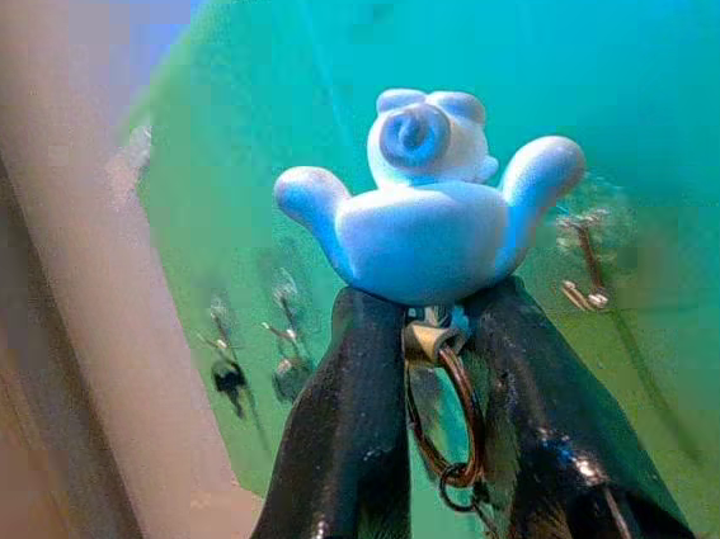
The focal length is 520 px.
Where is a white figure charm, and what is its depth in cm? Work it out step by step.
Pixel: (434, 236)
Edge pixels: (377, 118), (512, 270)
Span in the image = sqrt((512 - 377)^2 + (270 - 118)^2) = 203 px
Actual span ≈ 3.5 cm
Depth = focal length * actual span / span in the image = 520 * 3.5 / 203 = 9.0 cm
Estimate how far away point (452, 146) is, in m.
0.087
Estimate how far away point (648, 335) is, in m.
0.136
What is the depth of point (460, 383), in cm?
8.4
